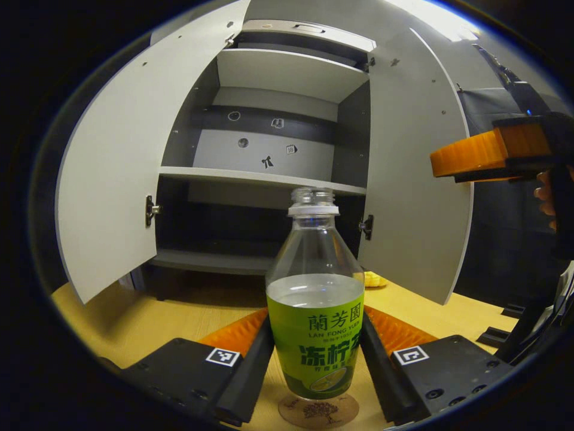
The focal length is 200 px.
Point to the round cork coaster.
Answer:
[320,412]

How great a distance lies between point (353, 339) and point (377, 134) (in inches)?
17.89

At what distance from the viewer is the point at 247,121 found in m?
0.606

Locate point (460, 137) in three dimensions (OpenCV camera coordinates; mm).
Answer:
(243, -134, 169)

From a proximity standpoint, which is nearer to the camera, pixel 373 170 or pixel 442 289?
pixel 442 289

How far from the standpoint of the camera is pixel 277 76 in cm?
51.5

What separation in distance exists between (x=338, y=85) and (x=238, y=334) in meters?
0.777

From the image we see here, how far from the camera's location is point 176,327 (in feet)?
0.901

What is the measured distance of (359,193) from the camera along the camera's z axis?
0.416 meters

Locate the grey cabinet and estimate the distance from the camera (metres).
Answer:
[256, 176], 0.366 metres

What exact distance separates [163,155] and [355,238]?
503 millimetres

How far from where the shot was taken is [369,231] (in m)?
0.388

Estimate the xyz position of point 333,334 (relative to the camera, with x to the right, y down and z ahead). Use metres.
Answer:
(0.023, 0.073, 0.082)

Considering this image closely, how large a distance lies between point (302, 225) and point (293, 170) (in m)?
0.585

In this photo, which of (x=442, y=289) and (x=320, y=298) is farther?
(x=442, y=289)

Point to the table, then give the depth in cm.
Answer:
(173, 316), 30.7 cm

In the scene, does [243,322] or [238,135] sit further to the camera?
[238,135]

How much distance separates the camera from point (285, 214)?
2.112 feet

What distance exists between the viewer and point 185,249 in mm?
428

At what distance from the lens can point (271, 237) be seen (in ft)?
2.123
